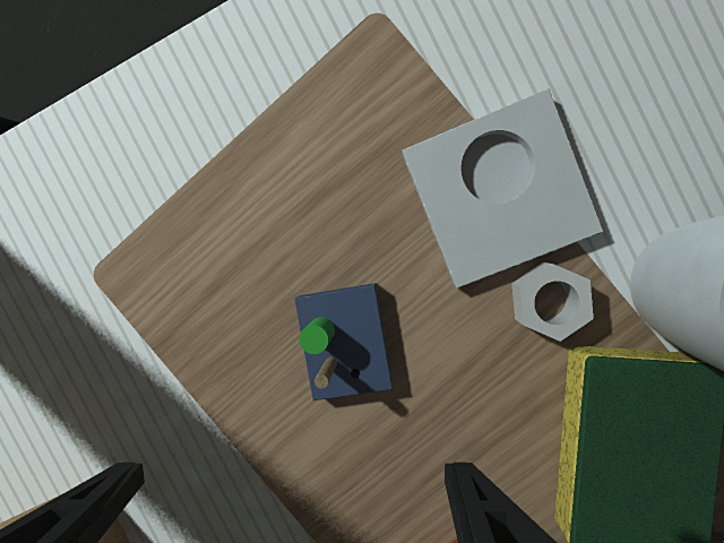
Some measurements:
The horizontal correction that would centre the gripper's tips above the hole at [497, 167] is 133 millimeters.
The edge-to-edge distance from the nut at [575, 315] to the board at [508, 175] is 6 millimeters.
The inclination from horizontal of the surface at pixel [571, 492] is 89 deg.
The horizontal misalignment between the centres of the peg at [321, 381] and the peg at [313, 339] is 21 millimeters.
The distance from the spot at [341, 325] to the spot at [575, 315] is 134 millimeters.
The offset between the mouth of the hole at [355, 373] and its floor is 11 millimeters.
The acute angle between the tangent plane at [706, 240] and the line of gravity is 2 deg.
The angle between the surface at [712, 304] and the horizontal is 90 deg.
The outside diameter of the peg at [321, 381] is 7 millimeters.
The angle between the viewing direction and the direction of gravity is 6 deg.
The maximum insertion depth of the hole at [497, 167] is 10 millimeters.
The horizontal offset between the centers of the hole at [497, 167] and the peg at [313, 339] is 141 millimeters.
